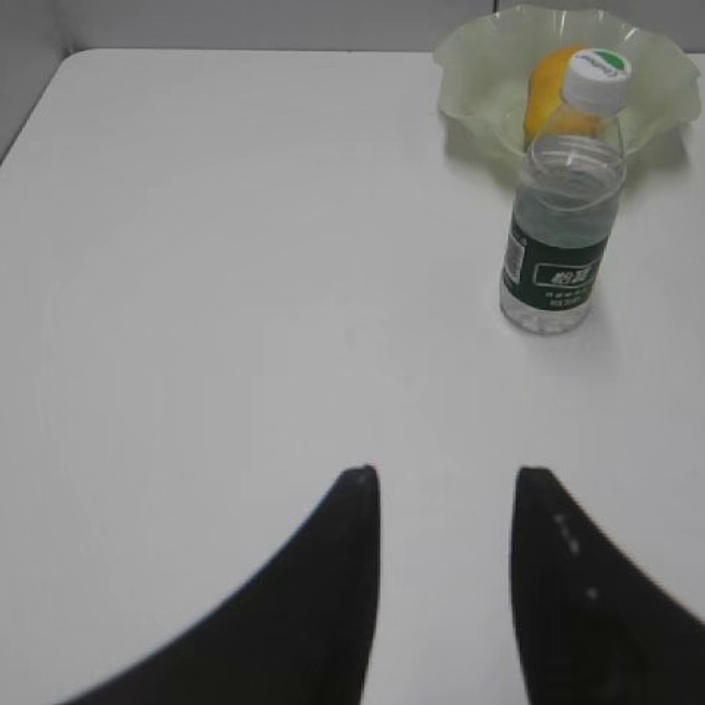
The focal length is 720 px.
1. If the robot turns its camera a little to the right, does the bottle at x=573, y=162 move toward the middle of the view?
Yes
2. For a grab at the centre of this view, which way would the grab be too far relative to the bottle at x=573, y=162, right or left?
Left
